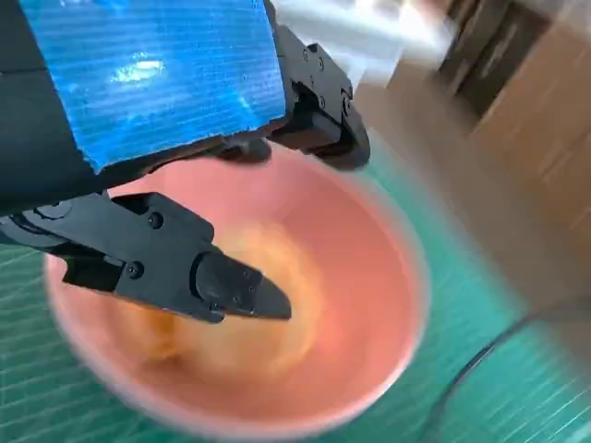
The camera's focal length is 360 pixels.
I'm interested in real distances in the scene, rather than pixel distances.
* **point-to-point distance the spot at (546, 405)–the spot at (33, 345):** 38.6 centimeters
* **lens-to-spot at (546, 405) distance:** 30.2 centimeters
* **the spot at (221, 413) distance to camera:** 14.0 centimeters
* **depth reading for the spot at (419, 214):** 43.9 centimeters
